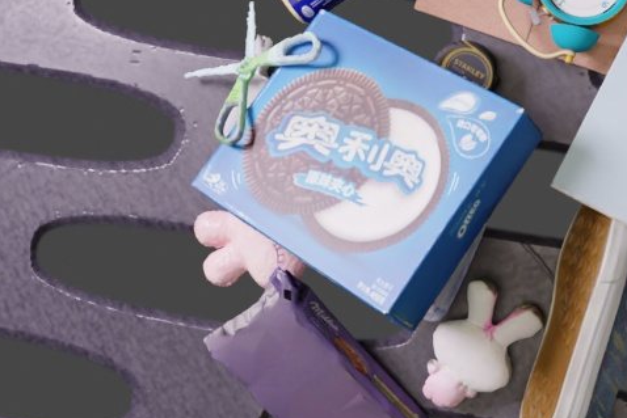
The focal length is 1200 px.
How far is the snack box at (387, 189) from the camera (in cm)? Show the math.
Endpoints: (224, 110), (469, 256)
Physical size ≈ 23.9 cm
Size in the image = √((469 - 224)² + (256 - 110)²) = 285 px
Distance from the camera = focal length · physical size / size in the image = 1200 · 23.9 / 285 = 100.6 cm
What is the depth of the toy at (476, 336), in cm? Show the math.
Endpoints: (495, 286), (424, 397)
Physical size ≈ 11.4 cm
Size in the image = √((495 - 424)² + (397 - 286)²) = 132 px
Distance from the camera = focal length · physical size / size in the image = 1200 · 11.4 / 132 = 103.6 cm
